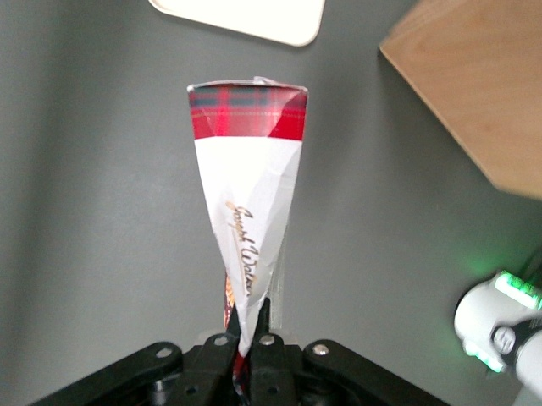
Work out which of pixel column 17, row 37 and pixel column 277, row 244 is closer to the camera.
pixel column 277, row 244
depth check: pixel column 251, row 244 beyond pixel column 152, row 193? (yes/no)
no
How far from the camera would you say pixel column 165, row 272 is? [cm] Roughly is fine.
59 centimetres
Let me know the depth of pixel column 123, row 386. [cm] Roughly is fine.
9 centimetres
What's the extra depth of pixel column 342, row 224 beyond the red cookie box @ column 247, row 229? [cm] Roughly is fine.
49 centimetres
